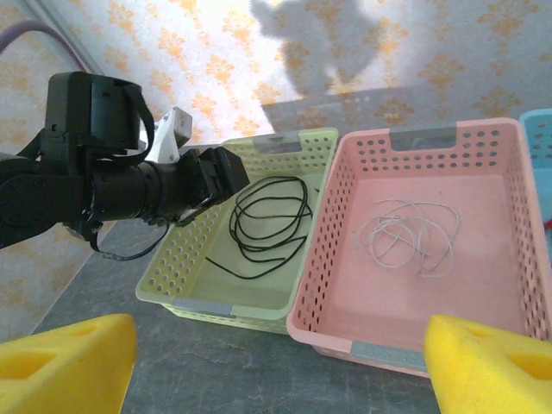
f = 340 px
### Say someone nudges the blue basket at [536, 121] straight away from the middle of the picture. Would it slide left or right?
right

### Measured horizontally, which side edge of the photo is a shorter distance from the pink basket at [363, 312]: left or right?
right

